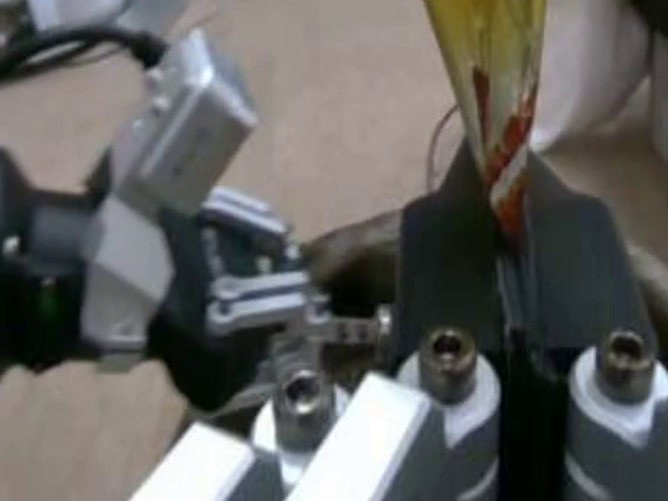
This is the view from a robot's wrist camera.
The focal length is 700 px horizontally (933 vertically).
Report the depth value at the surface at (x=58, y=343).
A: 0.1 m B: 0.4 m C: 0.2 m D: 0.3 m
D
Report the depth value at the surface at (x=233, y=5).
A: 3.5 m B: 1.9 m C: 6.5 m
B
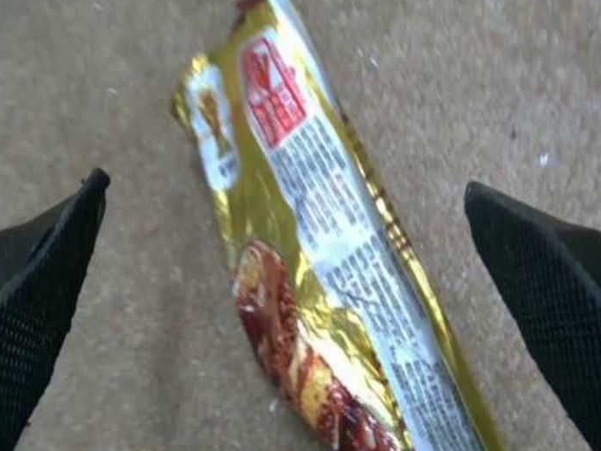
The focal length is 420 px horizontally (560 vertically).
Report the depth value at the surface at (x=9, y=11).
0.2 m.
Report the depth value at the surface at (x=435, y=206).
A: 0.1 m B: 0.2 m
B
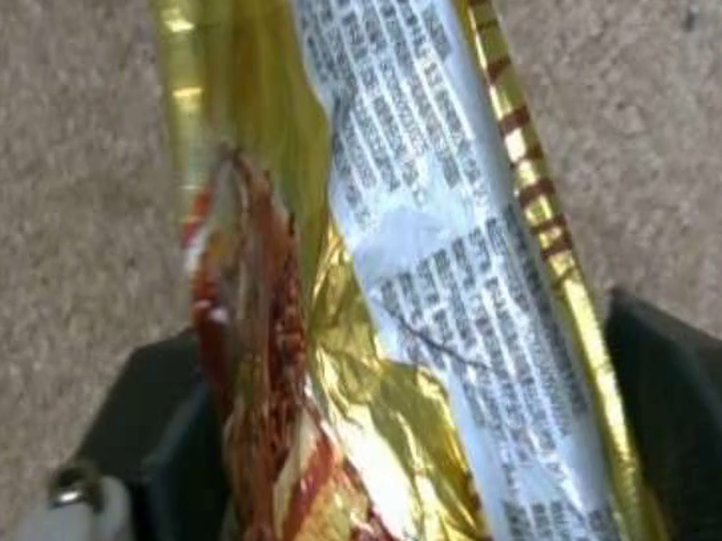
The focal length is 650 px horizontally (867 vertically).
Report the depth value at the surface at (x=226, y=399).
0.1 m.
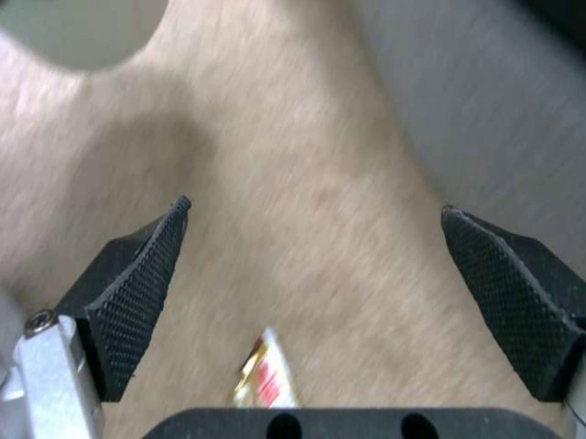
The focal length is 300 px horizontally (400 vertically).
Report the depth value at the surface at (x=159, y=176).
0.4 m.
